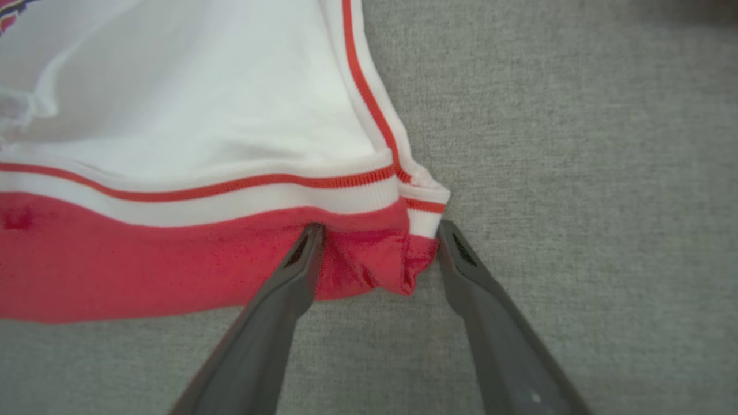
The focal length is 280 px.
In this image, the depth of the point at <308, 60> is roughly 105 millimeters.
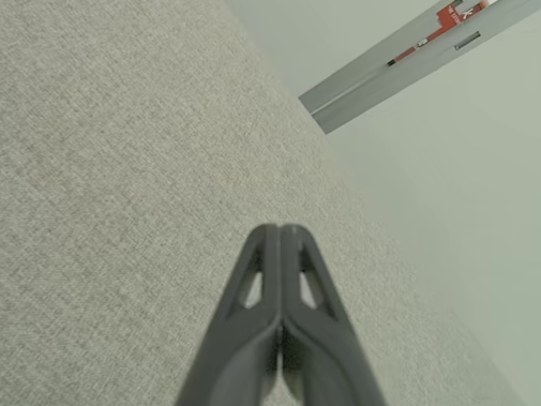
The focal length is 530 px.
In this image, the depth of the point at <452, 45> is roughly 705 millimeters.
